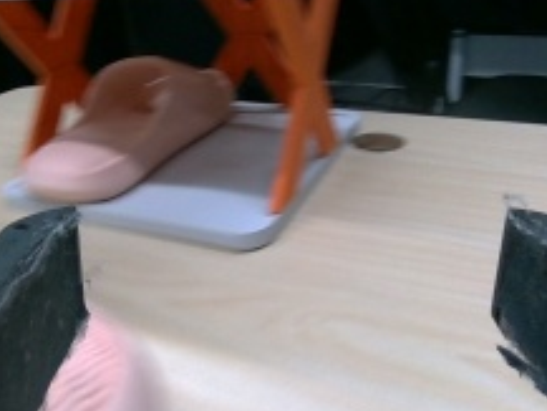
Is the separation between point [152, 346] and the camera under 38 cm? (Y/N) Y
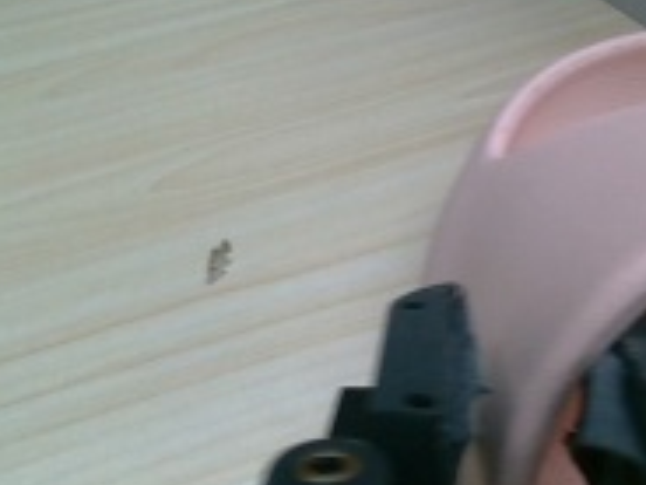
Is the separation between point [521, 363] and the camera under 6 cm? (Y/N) N
